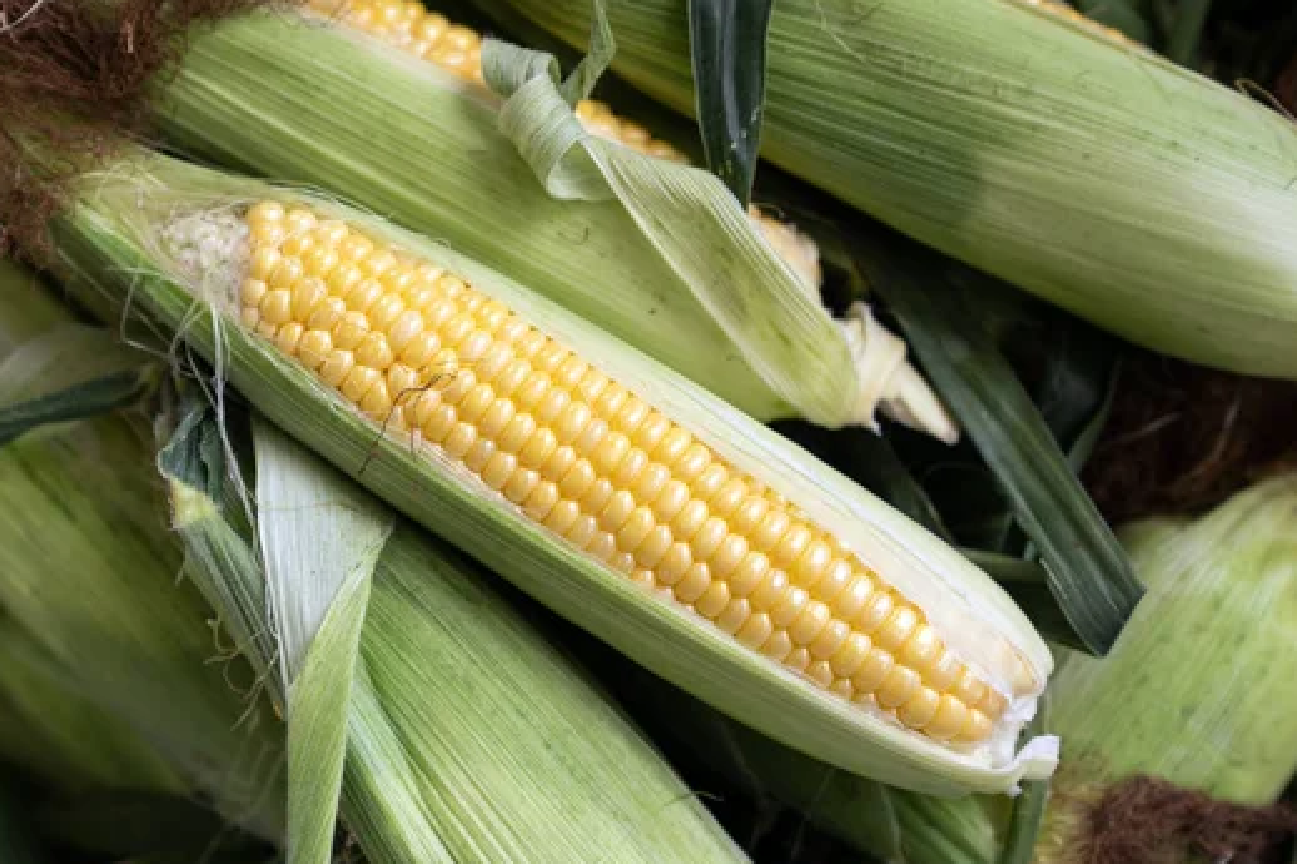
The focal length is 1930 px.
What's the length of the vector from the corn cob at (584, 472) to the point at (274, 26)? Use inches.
The real-world distance between the corn cob at (584, 472) and the point at (274, 26) is approximately 4.3 in.

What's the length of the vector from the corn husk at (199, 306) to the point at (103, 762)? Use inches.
The real-world distance between the corn husk at (199, 306) and the point at (103, 762) is approximately 5.2 in.

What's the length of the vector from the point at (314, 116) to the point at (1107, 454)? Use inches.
The real-world distance between the point at (314, 116) and the point at (1107, 454) is approximately 7.4 in.

